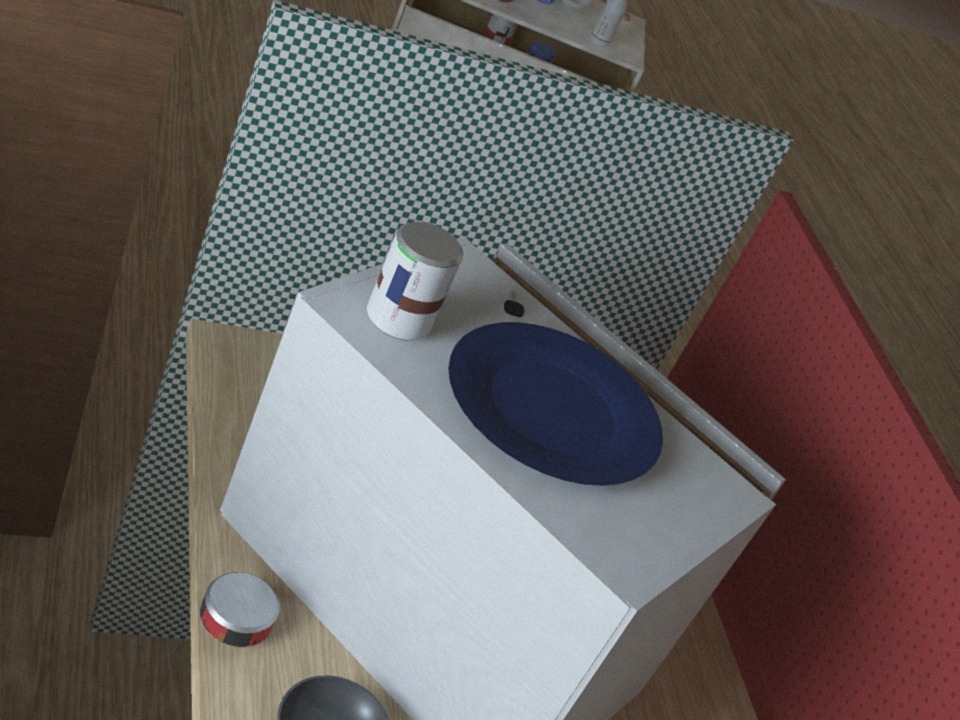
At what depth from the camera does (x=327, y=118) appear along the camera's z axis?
171.0cm

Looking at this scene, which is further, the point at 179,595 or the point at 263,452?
the point at 179,595

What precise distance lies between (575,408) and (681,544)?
0.636 ft

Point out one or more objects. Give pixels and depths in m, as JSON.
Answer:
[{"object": "can", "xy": [239, 609], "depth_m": 1.497}, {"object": "plate", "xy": [555, 403], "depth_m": 1.447}]

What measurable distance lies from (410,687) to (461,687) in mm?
81

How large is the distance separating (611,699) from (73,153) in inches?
41.84

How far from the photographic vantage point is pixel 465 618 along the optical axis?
4.624ft

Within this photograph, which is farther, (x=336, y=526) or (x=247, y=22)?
(x=247, y=22)

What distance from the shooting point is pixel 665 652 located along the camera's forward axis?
159.6 centimetres

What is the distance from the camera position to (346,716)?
147.8cm

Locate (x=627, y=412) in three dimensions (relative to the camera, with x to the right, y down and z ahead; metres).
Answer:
(0.162, 0.058, 1.472)

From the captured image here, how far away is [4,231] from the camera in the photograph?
1967 millimetres

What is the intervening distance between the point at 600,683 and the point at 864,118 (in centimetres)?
448.4

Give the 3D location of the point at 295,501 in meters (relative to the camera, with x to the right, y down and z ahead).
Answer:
(-0.211, 0.162, 1.537)

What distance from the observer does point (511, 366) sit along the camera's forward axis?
1468mm

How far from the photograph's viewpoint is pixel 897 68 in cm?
603.3

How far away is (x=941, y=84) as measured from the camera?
6.087 metres

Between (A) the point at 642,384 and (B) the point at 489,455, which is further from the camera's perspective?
(A) the point at 642,384
